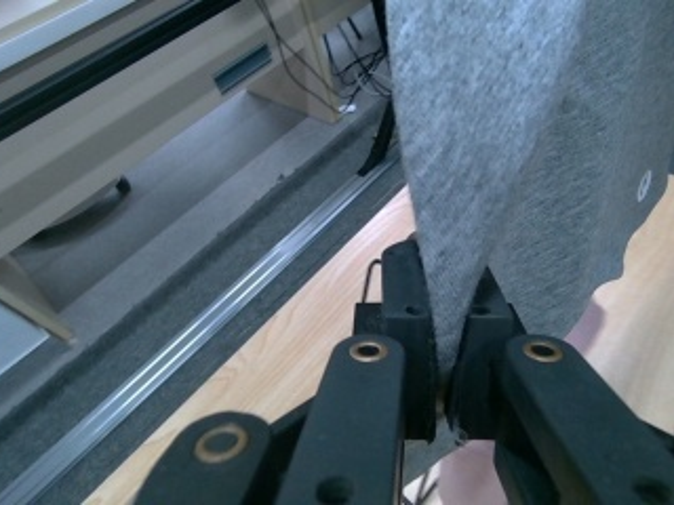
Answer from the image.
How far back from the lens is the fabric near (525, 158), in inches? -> Maybe 3.0 in.
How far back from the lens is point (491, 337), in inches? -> Maybe 3.1 in.
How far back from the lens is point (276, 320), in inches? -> Maybe 21.1 in.
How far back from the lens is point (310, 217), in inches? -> Maybe 57.4 in.
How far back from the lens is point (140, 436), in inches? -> Maybe 45.4 in.
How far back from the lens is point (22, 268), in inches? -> Maybe 65.5 in.
